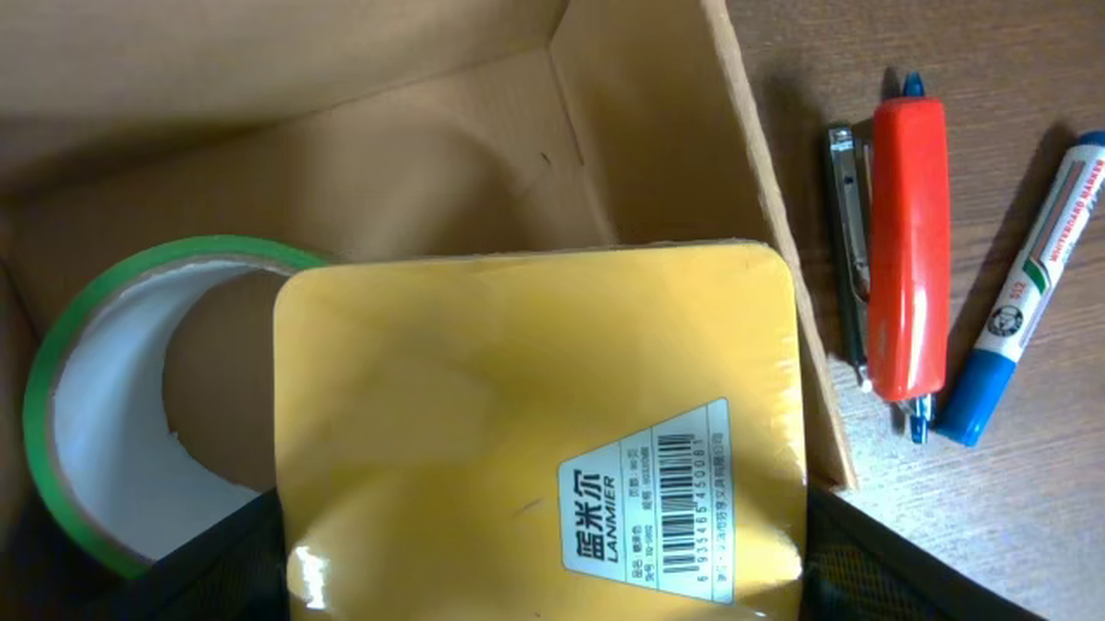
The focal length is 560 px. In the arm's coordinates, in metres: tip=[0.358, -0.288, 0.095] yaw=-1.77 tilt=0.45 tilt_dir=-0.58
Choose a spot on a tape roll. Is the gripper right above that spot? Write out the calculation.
Tape roll: pixel (132, 494)
Spot straight below the gripper: (547, 509)
Gap right in the image: about -0.102 m
Gap up in the image: about -0.019 m (as if seen from straight overhead; perspective puts the point's pixel above the landing spot)
Image right, in the arm's axes = (cos(yaw), sin(yaw)) = (cos(-1.77), sin(-1.77)) = (-0.198, -0.980)
Image up, in the arm's axes = (-sin(yaw), cos(yaw)) = (0.980, -0.198)
Move = gap right * image right + gap up * image up = -0.102 * (-0.198, -0.980) + (-0.019) * (0.980, -0.198) = (0.002, 0.104) m
New position = tip + move = (0.358, -0.288) + (0.002, 0.104) = (0.360, -0.184) m
Distance to move = sqrt(0.002^2 + 0.104^2) = 0.104 m
Lined up (within 0.02 m)? 0.104 >= 0.02, so no
